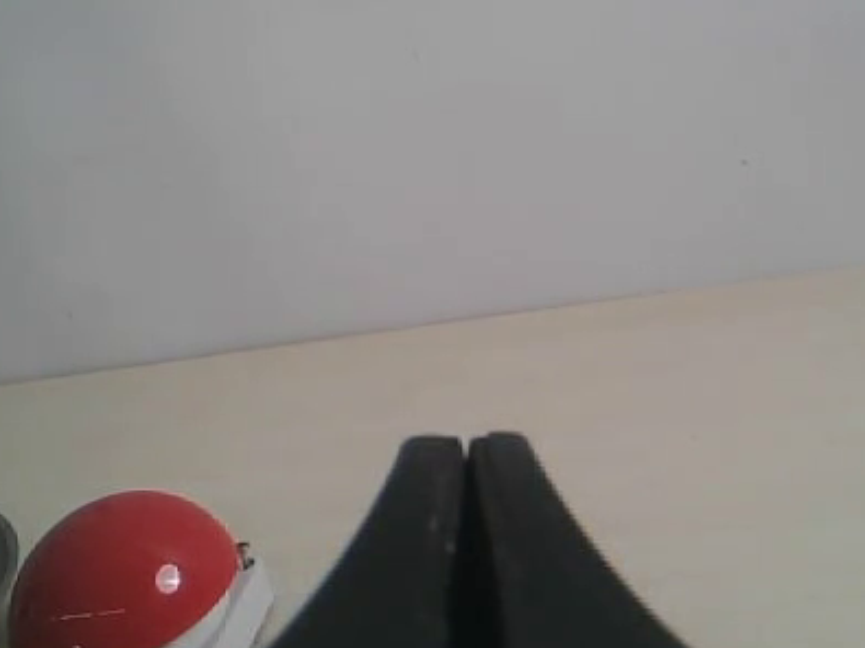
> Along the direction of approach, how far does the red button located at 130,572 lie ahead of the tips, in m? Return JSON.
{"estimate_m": 0.238}
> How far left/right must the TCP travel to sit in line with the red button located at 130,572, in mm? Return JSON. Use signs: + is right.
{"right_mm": -121}
